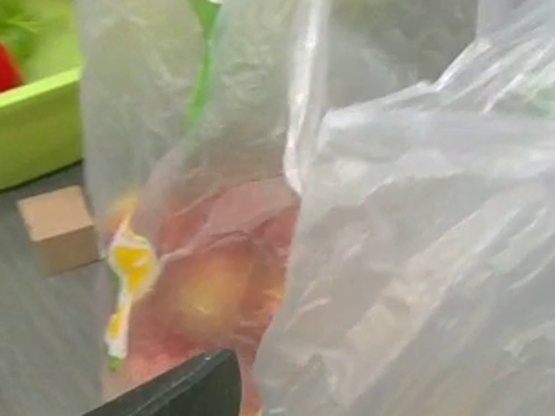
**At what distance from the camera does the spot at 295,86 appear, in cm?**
about 24.8 cm

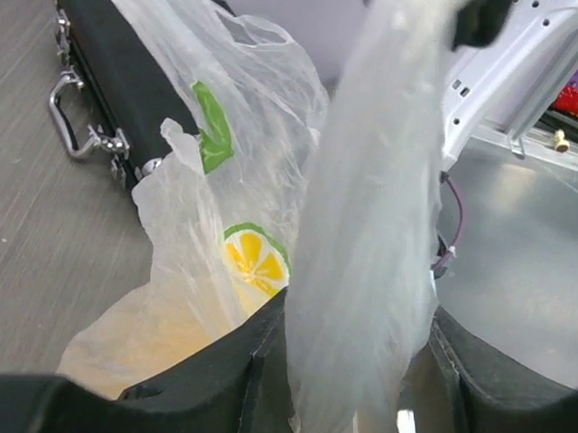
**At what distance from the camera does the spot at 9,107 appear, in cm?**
about 57.8 cm

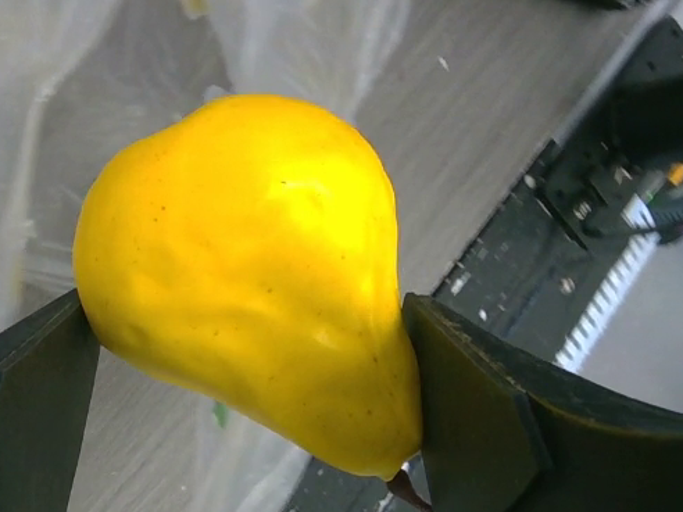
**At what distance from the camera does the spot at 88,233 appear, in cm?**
about 11.5 cm

